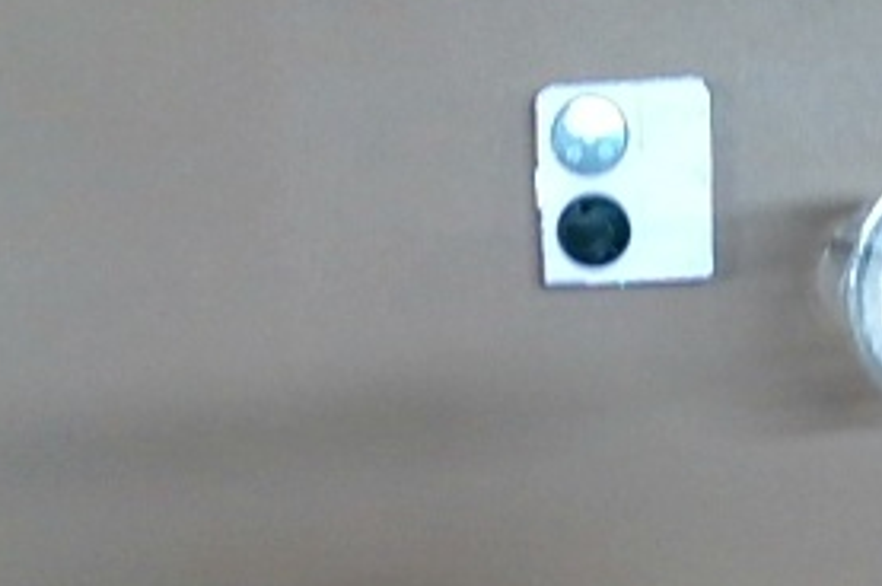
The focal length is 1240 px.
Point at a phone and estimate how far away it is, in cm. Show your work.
Position in the image: (625, 186)
Edge pixels: (621, 82), (628, 286)
Apparent size = √((628 − 621)² + (286 − 82)²) = 204 px
Real size ≈ 8.7 cm
Distance from the camera = focal length × real size ÷ apparent size = 1240 × 8.7 ÷ 204 = 52.9 cm
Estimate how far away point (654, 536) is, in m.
0.568
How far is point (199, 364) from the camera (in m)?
0.558
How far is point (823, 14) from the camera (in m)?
0.522
